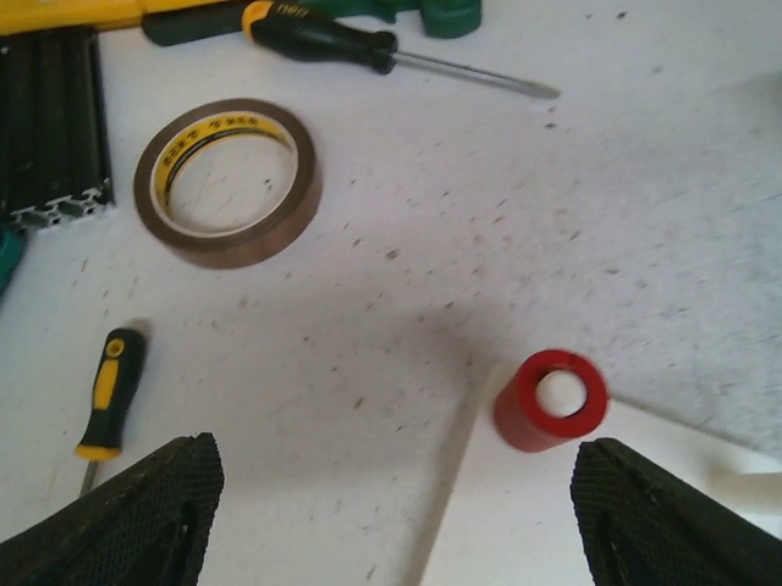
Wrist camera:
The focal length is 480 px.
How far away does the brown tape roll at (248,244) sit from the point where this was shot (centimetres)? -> It's about 23.7 centimetres away.
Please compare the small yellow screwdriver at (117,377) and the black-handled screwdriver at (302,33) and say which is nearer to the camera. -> The nearer one is the small yellow screwdriver.
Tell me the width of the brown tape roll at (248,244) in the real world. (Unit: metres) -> Roughly 0.097 metres.
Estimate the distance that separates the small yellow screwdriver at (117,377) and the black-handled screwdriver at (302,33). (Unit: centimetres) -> Straight line: 21.7 centimetres.
